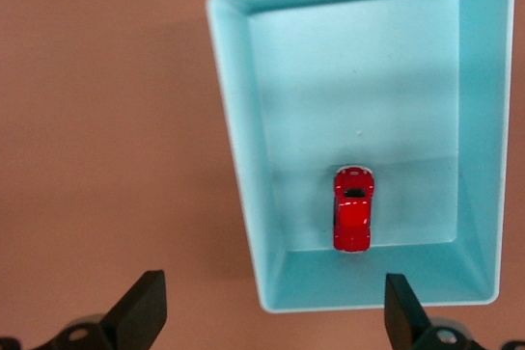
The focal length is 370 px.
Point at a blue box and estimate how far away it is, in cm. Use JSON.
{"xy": [376, 68], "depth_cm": 40.8}
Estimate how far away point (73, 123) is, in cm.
45.4
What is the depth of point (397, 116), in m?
0.42
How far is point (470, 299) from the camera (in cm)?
37.1
